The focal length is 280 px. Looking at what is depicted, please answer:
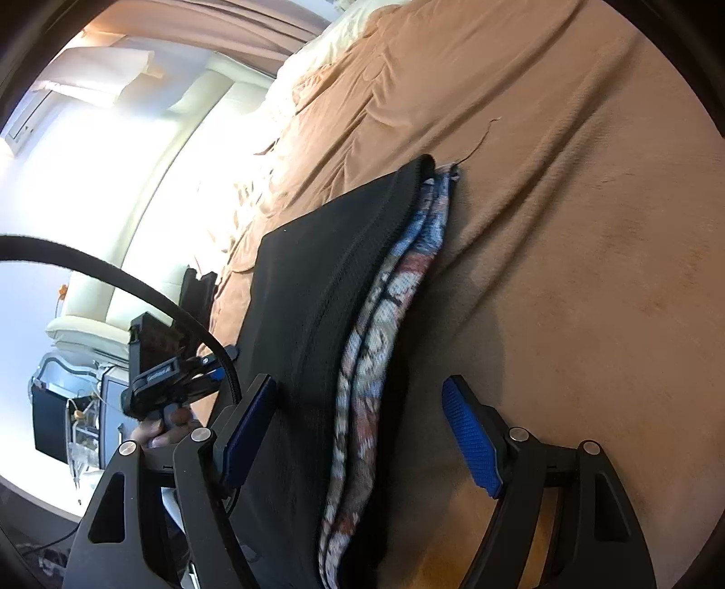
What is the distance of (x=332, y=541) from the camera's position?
0.09 metres

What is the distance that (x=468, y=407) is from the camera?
87 mm

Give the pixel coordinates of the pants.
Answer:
[317,281]

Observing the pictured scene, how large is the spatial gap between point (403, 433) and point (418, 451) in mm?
13

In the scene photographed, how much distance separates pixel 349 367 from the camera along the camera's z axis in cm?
10.3

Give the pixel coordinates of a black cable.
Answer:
[136, 290]

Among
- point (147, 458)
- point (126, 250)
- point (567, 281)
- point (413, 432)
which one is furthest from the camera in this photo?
point (126, 250)

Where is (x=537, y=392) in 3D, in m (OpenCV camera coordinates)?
(0.063, 0.033, 0.081)

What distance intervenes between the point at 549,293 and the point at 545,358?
0.02 meters

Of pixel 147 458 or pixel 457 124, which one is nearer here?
pixel 147 458

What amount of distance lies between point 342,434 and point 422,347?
0.06 metres

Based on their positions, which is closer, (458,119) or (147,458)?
(147,458)

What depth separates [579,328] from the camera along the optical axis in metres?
0.07

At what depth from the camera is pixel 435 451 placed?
10.6cm

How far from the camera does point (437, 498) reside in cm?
9.5

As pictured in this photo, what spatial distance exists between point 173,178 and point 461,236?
4.353 ft

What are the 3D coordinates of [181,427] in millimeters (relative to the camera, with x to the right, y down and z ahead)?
(-185, 135, 231)

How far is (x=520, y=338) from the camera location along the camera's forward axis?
94 millimetres

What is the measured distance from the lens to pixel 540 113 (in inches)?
4.14
